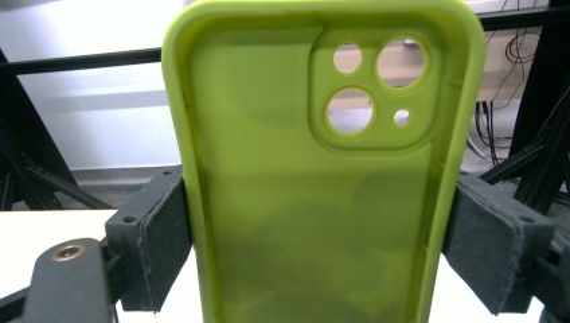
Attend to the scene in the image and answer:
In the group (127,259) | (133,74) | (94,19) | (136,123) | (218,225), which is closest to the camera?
(127,259)

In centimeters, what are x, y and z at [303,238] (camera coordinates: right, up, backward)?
(0.6, -2.3, -8.7)

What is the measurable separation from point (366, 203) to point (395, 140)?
0.020 meters

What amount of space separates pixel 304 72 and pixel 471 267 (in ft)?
0.214

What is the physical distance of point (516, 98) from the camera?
1196 mm

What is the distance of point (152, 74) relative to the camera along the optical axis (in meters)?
1.288

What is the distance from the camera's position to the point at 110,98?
1361 mm

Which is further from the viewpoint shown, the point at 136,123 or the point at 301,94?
the point at 136,123

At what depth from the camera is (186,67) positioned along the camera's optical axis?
0.228 ft

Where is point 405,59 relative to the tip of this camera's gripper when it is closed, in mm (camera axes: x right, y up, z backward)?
(479, 415, -1061)

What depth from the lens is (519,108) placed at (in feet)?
3.189

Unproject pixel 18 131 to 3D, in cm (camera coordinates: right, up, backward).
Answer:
(-108.1, 12.2, -117.8)

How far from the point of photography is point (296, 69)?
0.233 feet

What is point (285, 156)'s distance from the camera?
0.079 metres

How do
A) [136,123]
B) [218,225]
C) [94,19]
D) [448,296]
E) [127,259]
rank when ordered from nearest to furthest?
[127,259] < [218,225] < [448,296] < [94,19] < [136,123]

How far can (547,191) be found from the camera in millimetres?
1039

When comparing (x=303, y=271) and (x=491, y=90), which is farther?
(x=491, y=90)

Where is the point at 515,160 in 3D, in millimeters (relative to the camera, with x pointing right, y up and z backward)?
(797, 1, -998)

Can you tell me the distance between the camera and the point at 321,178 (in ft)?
0.266

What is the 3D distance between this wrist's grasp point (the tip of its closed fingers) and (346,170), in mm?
33

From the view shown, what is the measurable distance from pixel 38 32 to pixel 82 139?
20.08 inches

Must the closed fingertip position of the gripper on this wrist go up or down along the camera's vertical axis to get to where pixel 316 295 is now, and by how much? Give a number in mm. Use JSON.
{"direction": "down", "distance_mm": 37}

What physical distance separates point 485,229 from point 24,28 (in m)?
1.703

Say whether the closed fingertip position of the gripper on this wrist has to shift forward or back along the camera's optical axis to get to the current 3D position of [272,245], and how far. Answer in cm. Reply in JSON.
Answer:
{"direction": "back", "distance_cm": 2.4}

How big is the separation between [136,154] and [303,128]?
5.435 ft

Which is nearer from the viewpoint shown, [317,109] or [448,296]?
[317,109]

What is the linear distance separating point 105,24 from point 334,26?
1.420 meters
